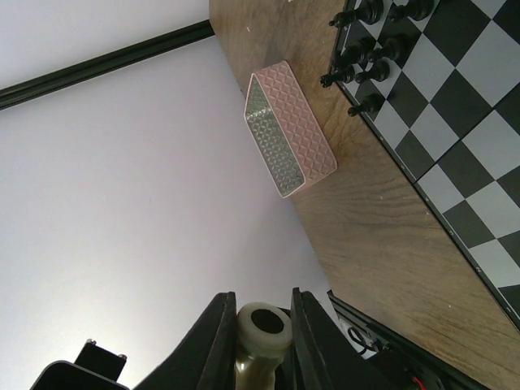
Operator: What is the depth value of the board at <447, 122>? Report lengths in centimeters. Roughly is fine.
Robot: 21 centimeters.
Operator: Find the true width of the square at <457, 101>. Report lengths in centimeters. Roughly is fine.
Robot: 3 centimeters.
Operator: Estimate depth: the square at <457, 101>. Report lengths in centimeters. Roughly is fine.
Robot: 19 centimeters.
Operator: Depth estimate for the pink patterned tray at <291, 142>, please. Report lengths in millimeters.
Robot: 419 millimeters.
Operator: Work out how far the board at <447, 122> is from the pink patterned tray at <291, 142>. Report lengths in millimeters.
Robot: 228 millimeters.
